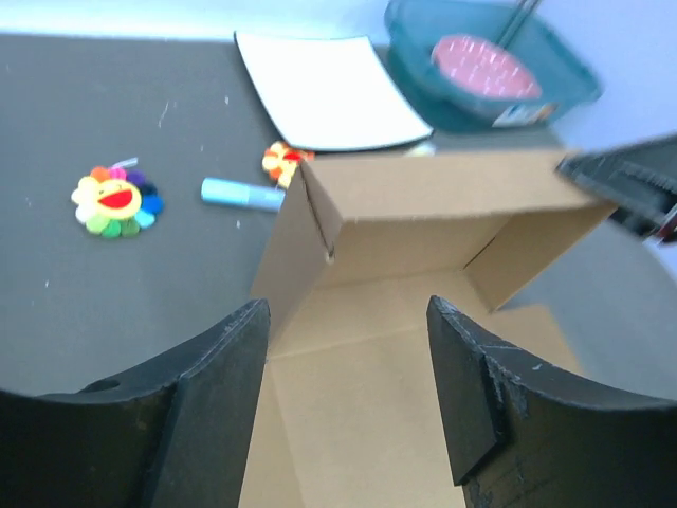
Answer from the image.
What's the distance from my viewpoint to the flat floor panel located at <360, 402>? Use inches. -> 14.1 in
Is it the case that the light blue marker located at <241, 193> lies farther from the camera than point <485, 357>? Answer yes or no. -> yes
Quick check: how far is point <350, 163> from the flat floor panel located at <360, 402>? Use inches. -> 8.6 in
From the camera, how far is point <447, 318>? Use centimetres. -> 12.3 cm
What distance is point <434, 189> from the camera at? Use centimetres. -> 24.8 cm
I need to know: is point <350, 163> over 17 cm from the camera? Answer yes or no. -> yes
